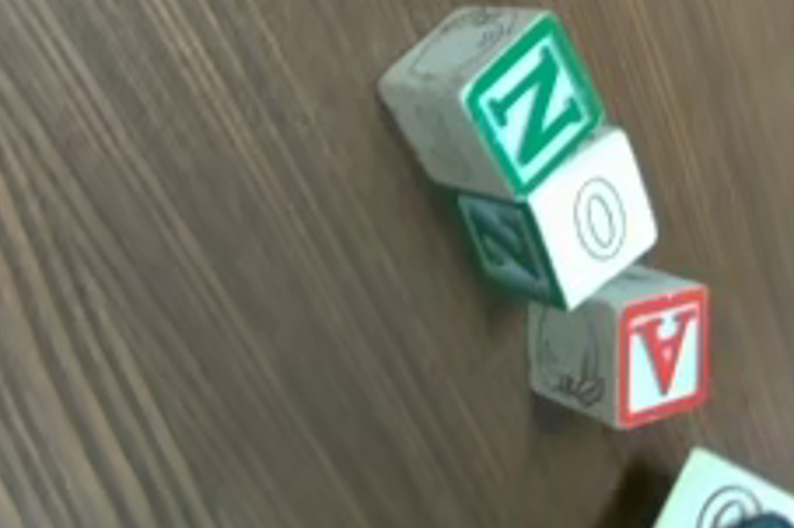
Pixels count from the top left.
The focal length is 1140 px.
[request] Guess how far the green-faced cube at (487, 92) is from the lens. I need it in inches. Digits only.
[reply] 9.0
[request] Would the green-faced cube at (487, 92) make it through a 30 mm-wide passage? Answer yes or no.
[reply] no
